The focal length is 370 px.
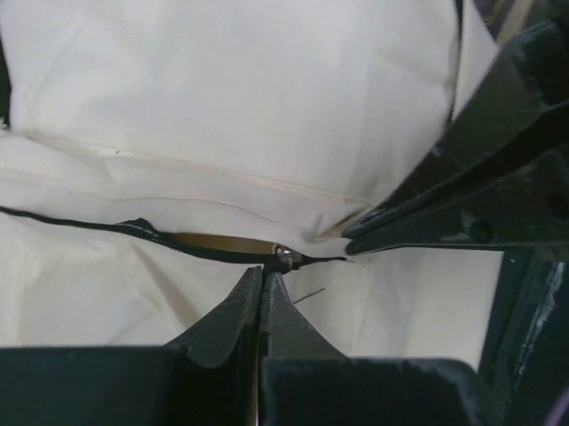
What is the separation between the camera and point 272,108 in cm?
22.2

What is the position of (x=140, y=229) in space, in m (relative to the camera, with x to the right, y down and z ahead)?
(-0.088, 0.010, 0.224)

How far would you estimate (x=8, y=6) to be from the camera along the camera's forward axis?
0.24m

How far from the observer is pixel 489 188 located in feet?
0.36

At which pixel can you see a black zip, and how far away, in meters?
(166, 239), 0.223 meters

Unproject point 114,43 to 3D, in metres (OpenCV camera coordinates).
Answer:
(-0.109, -0.108, 0.233)

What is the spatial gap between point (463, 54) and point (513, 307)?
19.1 centimetres

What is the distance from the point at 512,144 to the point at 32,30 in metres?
0.29

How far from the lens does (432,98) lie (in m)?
0.21

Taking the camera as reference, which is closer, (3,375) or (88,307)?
(3,375)

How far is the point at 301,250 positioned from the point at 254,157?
64mm

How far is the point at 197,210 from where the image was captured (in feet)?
0.71

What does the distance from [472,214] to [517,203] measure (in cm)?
1.9

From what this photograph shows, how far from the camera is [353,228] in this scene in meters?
0.18

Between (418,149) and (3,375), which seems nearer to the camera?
(3,375)

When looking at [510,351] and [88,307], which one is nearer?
[88,307]

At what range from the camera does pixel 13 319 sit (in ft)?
0.81

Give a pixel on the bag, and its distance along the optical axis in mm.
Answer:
[223, 101], 225 mm

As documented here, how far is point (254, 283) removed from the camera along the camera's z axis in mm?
120
